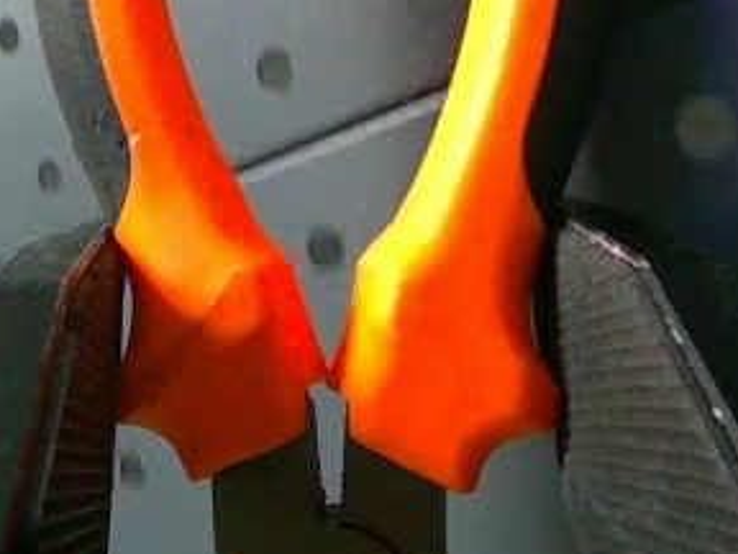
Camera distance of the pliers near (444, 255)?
roughly 0.087 m

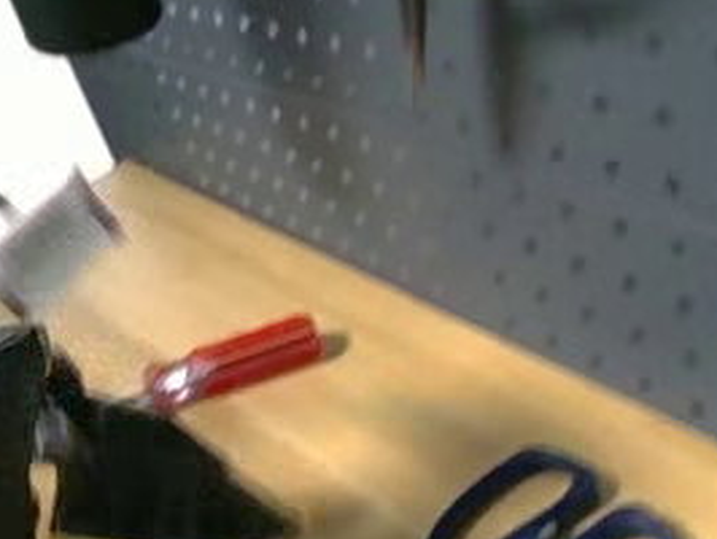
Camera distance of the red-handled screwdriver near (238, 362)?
roughly 0.506 m

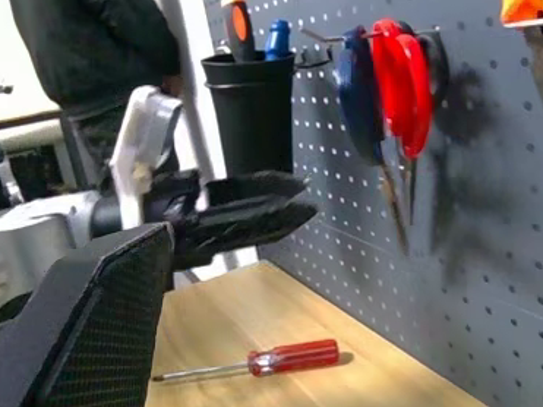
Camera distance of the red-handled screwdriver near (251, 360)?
roughly 0.543 m

